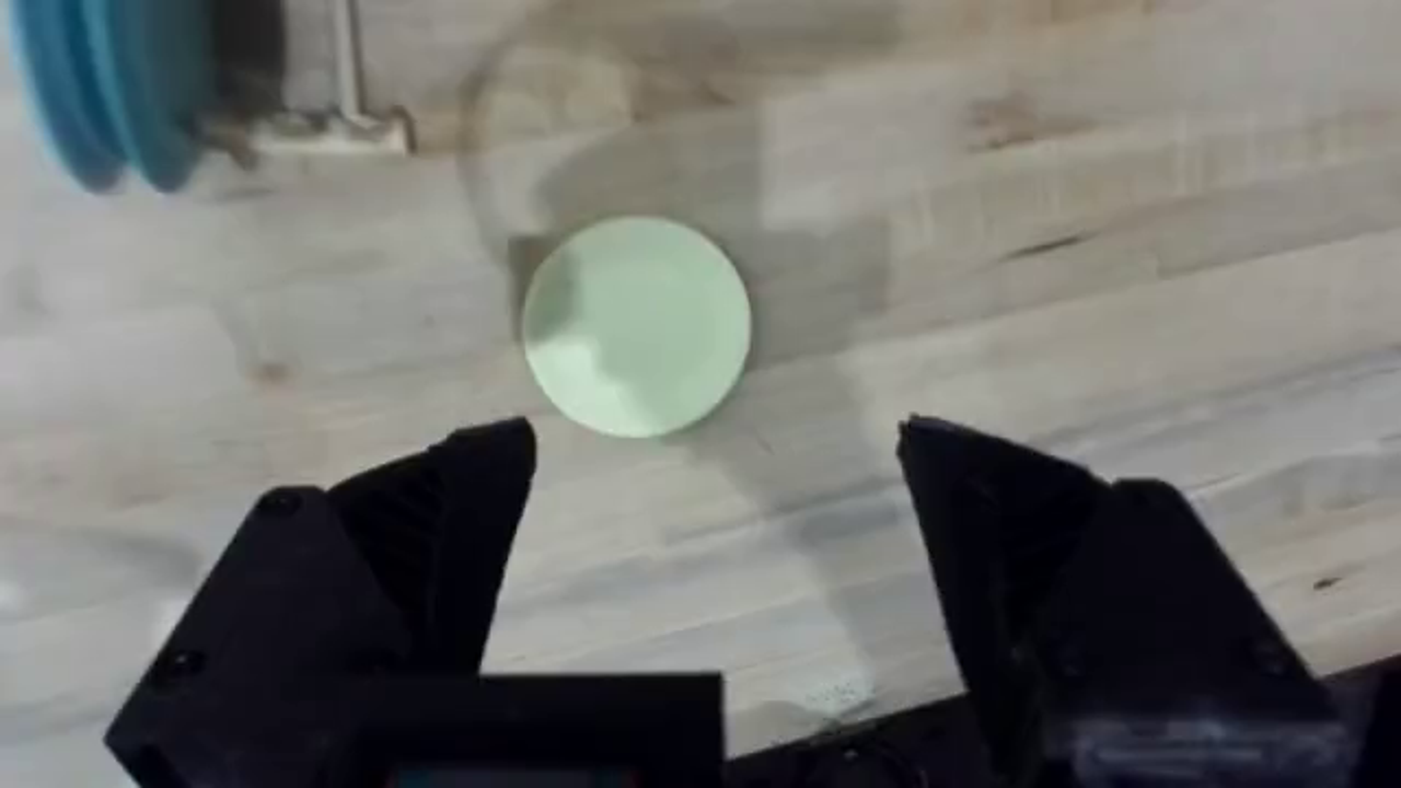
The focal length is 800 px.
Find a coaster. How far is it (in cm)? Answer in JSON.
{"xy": [635, 316], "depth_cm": 40.5}
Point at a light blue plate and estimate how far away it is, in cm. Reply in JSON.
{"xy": [95, 165], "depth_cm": 27.8}
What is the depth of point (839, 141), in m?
0.406
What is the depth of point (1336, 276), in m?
0.477
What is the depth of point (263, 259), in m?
0.374
